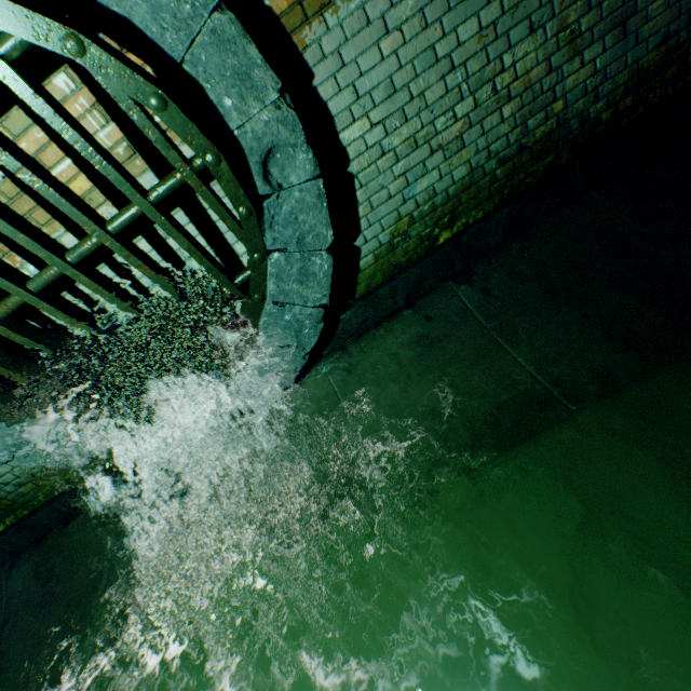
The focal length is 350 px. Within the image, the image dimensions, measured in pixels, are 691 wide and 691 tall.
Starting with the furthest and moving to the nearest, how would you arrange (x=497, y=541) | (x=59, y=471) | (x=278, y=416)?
(x=59, y=471)
(x=278, y=416)
(x=497, y=541)

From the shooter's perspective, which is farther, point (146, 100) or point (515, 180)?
point (515, 180)

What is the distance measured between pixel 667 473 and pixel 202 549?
2.99 metres

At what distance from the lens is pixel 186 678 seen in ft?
7.20

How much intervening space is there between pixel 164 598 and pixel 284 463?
126cm

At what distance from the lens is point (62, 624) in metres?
2.86

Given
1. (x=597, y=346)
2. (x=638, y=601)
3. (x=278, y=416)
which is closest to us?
(x=638, y=601)

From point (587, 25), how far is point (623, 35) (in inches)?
12.0

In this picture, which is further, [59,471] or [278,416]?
[59,471]

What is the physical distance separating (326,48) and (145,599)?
3.98 meters

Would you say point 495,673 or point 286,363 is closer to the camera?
point 495,673

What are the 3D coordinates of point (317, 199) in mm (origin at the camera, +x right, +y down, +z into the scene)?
(-175, -928, 2191)

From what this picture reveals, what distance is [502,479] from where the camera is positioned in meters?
2.04

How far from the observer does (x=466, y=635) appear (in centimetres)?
164

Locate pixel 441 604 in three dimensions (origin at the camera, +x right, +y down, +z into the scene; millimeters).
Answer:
(491, 1329, 1776)

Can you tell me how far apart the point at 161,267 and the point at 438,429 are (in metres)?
2.14

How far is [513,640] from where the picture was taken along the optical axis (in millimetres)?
1547

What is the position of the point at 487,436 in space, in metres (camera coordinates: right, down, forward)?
(0.87, 0.56, 2.13)

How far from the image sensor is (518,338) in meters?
2.45

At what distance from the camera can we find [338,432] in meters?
2.69

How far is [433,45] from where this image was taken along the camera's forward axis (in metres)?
2.15

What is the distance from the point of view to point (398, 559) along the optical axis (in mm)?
2027

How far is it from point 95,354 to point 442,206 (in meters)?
2.94
